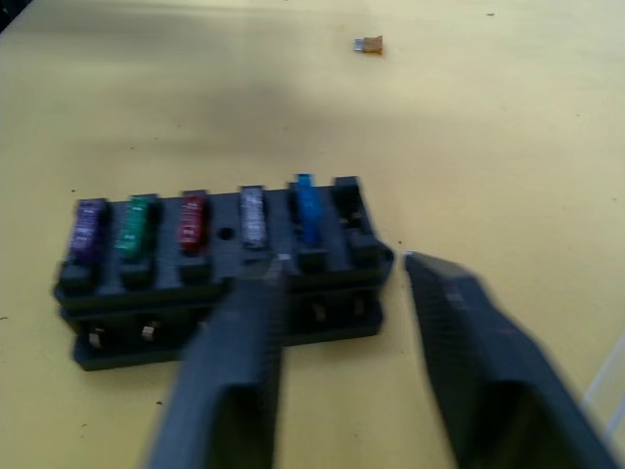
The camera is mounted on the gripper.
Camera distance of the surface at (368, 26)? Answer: ~10.9 in
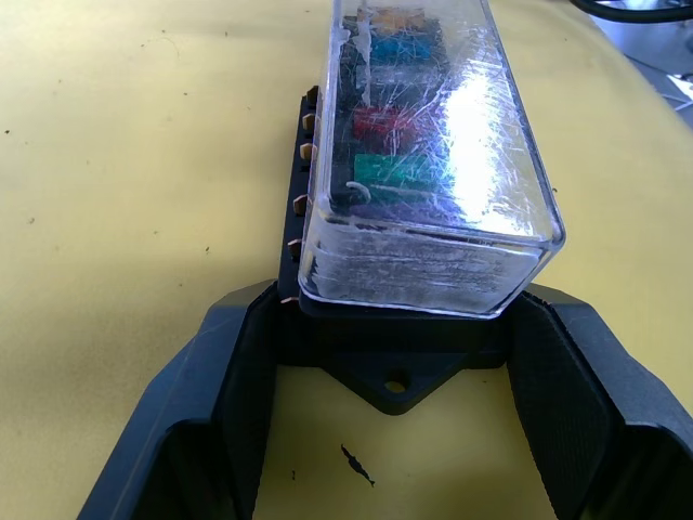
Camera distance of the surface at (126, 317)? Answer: ~3.8 in
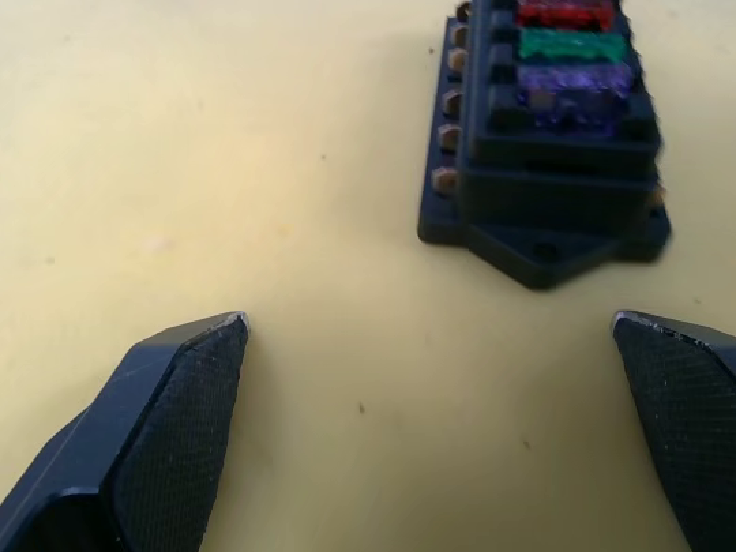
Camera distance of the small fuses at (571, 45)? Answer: ~4.3 in
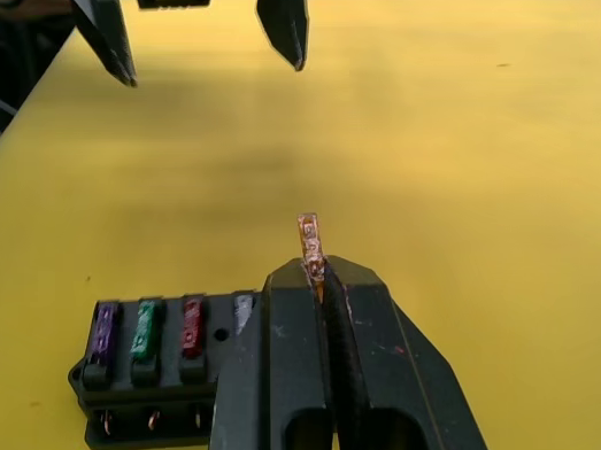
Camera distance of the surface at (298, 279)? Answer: ~3.2 in
